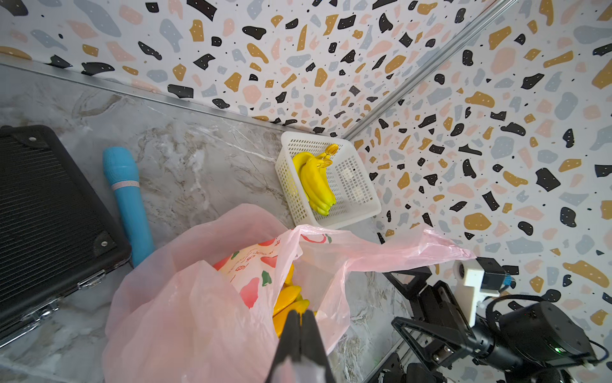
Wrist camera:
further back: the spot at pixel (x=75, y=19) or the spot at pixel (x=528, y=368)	spot at pixel (x=75, y=19)
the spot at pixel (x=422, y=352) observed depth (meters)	0.29
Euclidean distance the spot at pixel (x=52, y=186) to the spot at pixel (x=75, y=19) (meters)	0.27
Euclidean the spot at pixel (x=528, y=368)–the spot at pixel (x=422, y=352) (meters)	0.15
